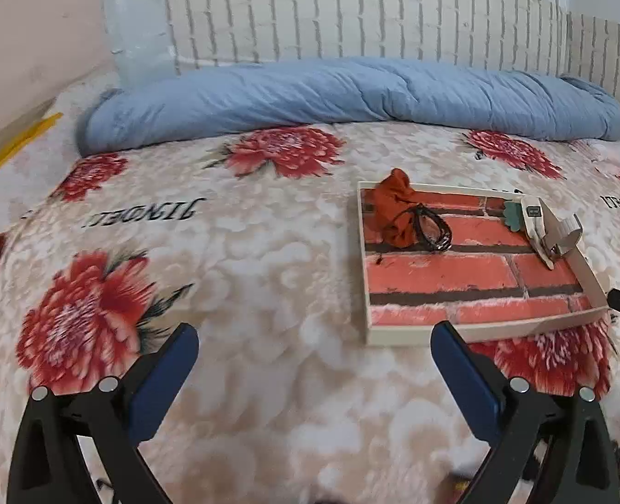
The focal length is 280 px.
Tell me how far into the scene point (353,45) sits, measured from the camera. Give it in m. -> 0.867 m
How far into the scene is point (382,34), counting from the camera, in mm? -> 828 mm
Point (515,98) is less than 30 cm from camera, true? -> nope
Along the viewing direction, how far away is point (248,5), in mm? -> 737 mm
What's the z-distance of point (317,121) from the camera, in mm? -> 669 mm
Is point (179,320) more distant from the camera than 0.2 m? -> yep
